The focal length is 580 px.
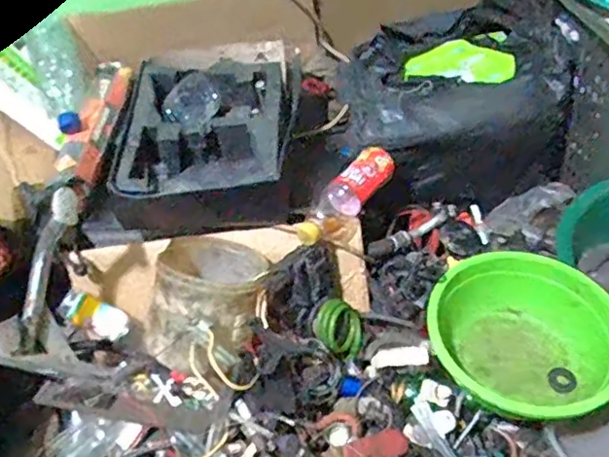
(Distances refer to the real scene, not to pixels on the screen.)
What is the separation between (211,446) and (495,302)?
0.402 metres

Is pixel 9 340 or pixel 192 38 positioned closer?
pixel 9 340

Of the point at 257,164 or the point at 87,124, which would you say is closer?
the point at 257,164

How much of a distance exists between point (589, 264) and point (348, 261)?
0.373 metres

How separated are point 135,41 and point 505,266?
0.676 m

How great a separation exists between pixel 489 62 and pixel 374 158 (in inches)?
11.87

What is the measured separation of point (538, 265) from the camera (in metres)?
0.742

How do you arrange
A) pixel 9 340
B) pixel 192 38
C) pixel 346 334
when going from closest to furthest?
pixel 9 340
pixel 346 334
pixel 192 38

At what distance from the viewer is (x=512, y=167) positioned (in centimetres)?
97.0

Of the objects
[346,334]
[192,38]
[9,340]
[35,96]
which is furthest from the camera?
[192,38]

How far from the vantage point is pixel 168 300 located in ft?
2.237

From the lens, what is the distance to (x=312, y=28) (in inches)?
39.36

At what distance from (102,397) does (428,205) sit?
1.835 feet

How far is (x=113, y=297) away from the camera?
81.4 cm

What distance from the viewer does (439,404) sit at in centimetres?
72.1

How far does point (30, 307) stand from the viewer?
682mm

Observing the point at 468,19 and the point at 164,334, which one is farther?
the point at 468,19

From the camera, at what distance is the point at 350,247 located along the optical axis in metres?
0.799

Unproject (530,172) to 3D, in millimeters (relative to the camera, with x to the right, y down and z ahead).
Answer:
(382, -94, 979)

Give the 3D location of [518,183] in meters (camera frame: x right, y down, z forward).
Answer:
(0.356, -0.075, 0.968)

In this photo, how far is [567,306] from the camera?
73.6 centimetres

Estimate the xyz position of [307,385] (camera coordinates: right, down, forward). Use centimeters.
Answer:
(0.4, 19.4, 71.8)

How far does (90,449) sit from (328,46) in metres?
0.742
